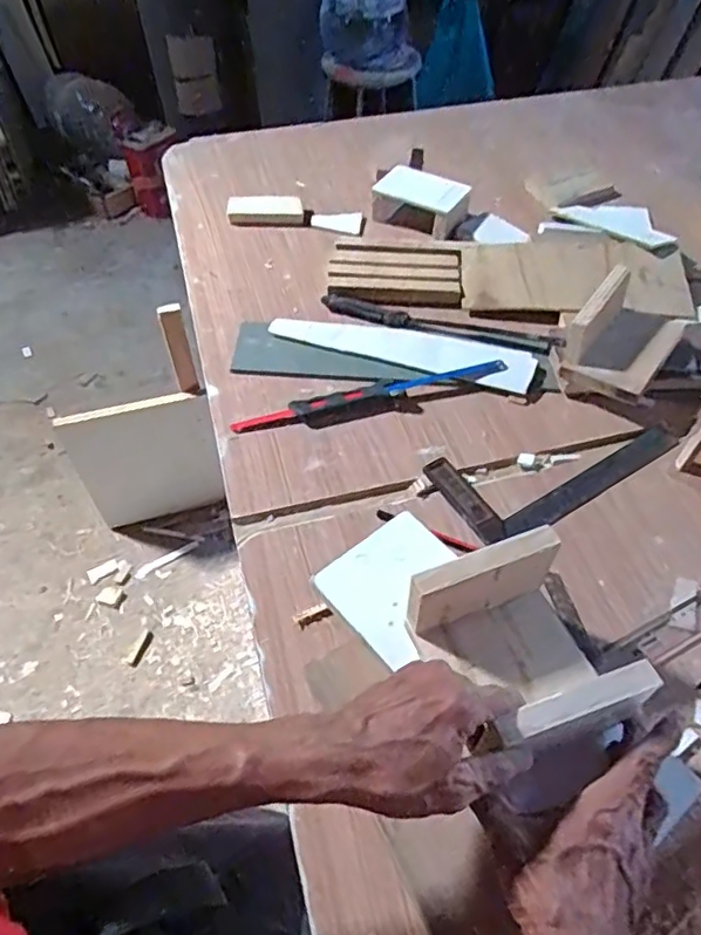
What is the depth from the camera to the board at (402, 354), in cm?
76.8
